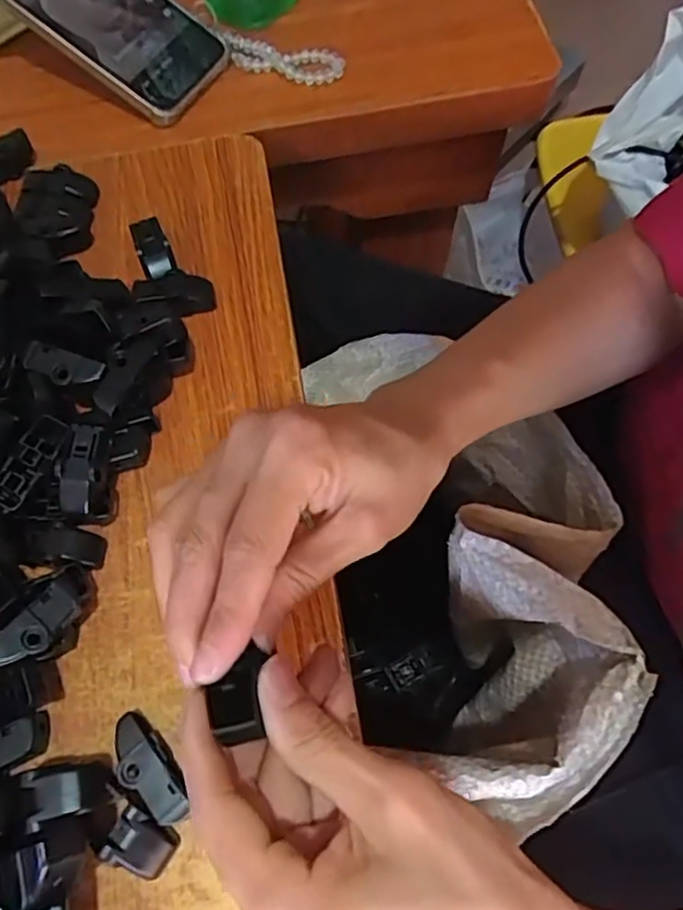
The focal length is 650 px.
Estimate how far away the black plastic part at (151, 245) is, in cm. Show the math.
Edge pixels: (141, 220), (163, 279)
Physical span ≈ 3.7 cm
Span in pixels = √((163 - 141)² + (279 - 220)²) = 63 px
Depth = focal length · physical span / span in pixels = 650 · 3.7 / 63 = 38.2 cm
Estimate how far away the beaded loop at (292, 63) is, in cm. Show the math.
Edge pixels: (227, 51), (343, 73)
Physical span ≈ 8.1 cm
Span in pixels = √((343 - 227)² + (73 - 51)²) = 118 px
Depth = focal length · physical span / span in pixels = 650 · 8.1 / 118 = 44.6 cm
